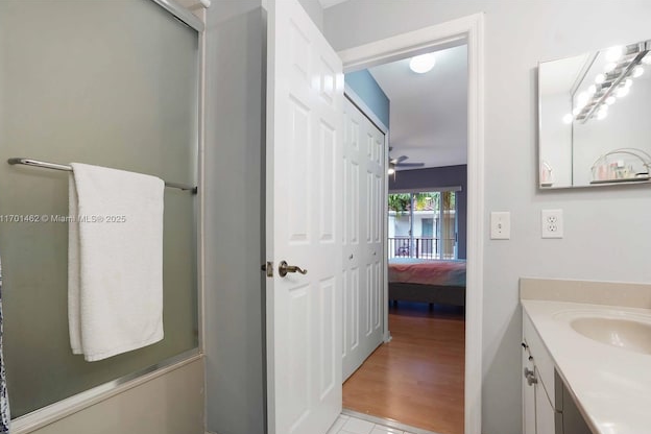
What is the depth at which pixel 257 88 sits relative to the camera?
1.50 m

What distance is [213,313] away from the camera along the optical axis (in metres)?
1.58

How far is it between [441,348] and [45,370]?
288cm

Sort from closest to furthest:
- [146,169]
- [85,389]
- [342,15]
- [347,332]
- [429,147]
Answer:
[85,389]
[146,169]
[342,15]
[347,332]
[429,147]

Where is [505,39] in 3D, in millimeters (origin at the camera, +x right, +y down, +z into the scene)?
(865, -855, 1496)

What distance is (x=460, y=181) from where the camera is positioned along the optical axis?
23.0 ft

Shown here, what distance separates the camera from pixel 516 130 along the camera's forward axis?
1.47m

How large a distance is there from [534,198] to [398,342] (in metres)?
2.14

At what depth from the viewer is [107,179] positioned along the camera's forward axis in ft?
3.66

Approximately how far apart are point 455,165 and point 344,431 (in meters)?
6.49

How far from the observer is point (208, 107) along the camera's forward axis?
1595mm

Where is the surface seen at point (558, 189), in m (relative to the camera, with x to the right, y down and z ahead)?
(1.05, -0.12, 1.40)

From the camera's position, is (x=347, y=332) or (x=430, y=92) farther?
(x=430, y=92)

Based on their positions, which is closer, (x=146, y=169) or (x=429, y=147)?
(x=146, y=169)

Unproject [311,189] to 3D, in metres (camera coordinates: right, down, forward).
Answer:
(-0.07, -0.13, 1.47)

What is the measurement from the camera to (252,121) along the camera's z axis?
1505 millimetres

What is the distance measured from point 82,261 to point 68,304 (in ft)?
0.53

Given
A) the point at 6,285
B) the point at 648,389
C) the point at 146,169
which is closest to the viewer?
the point at 648,389

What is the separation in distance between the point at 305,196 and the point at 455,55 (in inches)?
80.5

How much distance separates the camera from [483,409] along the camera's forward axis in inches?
59.5

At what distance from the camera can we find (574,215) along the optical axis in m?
1.37

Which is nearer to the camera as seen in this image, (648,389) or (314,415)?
(648,389)

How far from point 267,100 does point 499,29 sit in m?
1.19
